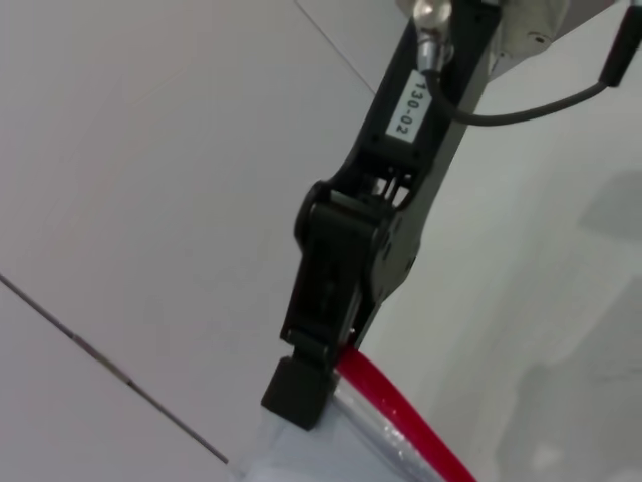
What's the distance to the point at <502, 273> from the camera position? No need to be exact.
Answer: The camera is 37 cm from the point at <502, 273>.
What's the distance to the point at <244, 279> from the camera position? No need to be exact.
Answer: The camera is 47 cm from the point at <244, 279>.
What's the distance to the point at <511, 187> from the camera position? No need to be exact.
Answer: The camera is 43 cm from the point at <511, 187>.
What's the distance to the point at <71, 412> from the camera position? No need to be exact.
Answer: The camera is 38 cm from the point at <71, 412>.
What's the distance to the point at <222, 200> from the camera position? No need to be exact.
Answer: The camera is 48 cm from the point at <222, 200>.
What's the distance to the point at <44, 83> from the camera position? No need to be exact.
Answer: The camera is 42 cm from the point at <44, 83>.
